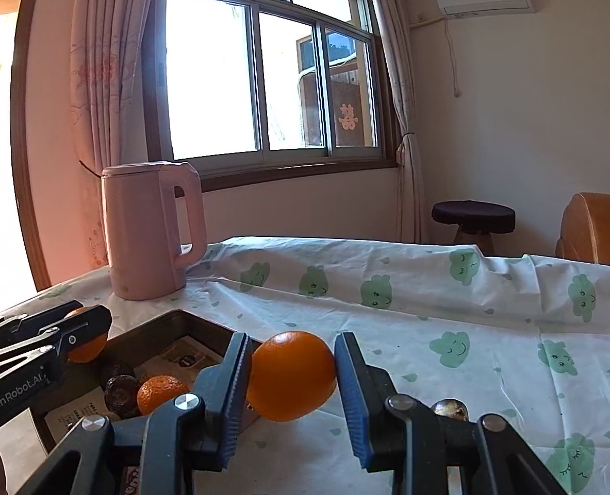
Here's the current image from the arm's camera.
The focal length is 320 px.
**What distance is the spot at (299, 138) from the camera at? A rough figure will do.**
6 feet

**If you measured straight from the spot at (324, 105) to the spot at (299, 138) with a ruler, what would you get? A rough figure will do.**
1 foot

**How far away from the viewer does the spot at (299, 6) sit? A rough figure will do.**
5 feet

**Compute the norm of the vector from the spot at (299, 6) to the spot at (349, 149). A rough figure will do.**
3 feet

